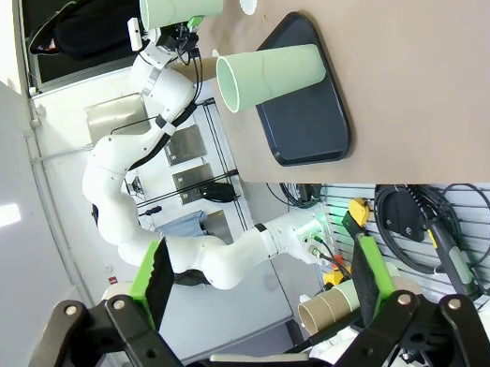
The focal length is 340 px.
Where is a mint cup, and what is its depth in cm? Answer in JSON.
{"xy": [256, 77], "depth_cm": 47.4}
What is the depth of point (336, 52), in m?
0.489
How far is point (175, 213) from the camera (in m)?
4.020
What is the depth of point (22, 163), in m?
3.023
